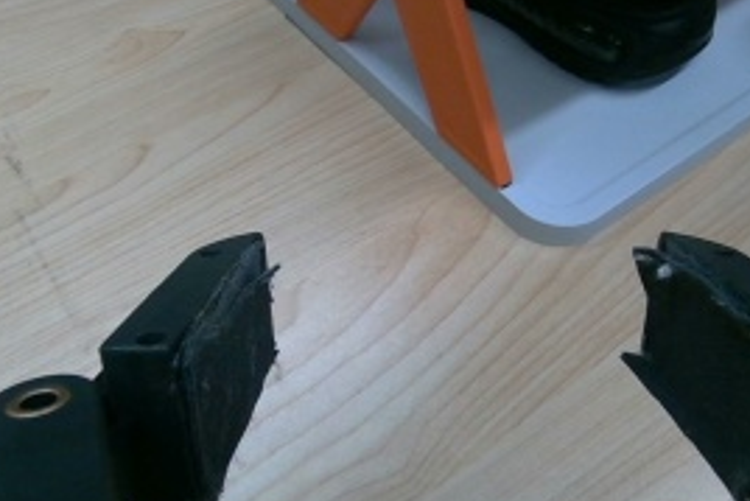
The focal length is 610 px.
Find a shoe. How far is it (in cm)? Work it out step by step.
Pixel: (611, 12)
Edge pixels: (496, 20), (712, 20)
Size in pixels = 712 - 496 = 216 px
Physical size ≈ 9.2 cm
Depth = focal length * physical size / size in pixels = 610 * 9.2 / 216 = 26.0 cm
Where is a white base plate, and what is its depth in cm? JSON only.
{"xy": [600, 141], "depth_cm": 24.5}
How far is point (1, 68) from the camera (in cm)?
27.5
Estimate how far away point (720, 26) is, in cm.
28.7
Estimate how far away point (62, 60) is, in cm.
27.9
